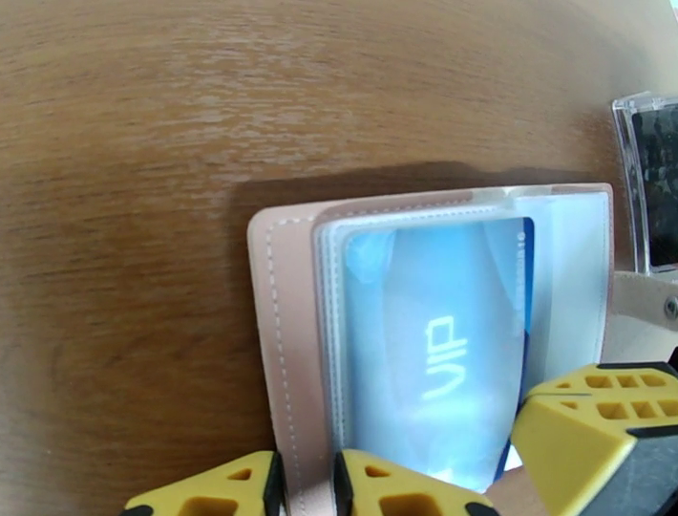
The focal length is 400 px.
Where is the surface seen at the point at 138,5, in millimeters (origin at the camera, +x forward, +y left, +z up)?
(64, 41, 54)

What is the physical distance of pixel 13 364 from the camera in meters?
0.059

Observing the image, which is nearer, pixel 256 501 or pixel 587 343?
pixel 256 501

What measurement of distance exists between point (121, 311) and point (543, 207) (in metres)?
0.120

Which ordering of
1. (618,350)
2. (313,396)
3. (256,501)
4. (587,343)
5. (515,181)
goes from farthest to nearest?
(618,350)
(587,343)
(515,181)
(313,396)
(256,501)

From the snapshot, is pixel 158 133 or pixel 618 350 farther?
pixel 618 350

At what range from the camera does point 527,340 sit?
112mm

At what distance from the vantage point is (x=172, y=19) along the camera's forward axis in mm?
68

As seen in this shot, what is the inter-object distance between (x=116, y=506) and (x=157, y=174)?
78 mm

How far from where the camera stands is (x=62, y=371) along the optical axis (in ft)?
0.211

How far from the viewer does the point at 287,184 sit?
0.083 meters

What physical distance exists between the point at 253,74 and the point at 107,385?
0.235 feet

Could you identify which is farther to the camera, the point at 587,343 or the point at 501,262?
the point at 587,343

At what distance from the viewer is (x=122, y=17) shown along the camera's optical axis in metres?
0.063

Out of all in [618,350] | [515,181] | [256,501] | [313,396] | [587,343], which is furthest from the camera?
[618,350]

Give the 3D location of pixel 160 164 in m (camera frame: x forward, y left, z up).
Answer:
(0.071, 0.034, 0.018)

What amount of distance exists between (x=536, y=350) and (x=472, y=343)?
0.037 metres

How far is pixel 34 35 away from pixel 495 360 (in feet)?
0.459

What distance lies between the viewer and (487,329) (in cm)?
10.2

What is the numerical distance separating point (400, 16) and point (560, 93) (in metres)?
0.076

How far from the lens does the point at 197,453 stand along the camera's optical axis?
79mm

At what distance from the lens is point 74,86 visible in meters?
0.061

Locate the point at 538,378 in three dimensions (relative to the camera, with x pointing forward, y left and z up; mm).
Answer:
(122, -69, -41)
